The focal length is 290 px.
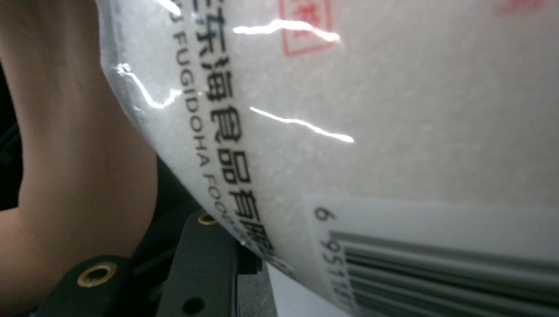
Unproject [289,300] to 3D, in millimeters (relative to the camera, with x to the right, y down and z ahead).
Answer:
(10, 131, 262)

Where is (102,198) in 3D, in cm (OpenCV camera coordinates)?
(-13.0, 3.0, 20.9)

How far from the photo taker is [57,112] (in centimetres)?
17.9

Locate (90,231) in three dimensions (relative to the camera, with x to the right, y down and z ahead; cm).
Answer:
(-14.3, 5.6, 21.6)

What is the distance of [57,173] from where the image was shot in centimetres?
19.0

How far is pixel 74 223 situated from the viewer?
0.684 feet

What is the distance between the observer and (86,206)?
20.6cm

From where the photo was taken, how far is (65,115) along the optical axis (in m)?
0.18

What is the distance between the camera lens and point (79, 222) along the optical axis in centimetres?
20.9

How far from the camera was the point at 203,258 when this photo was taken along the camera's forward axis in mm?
76

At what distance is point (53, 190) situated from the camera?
7.66 inches

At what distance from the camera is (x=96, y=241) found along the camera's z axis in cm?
22.2
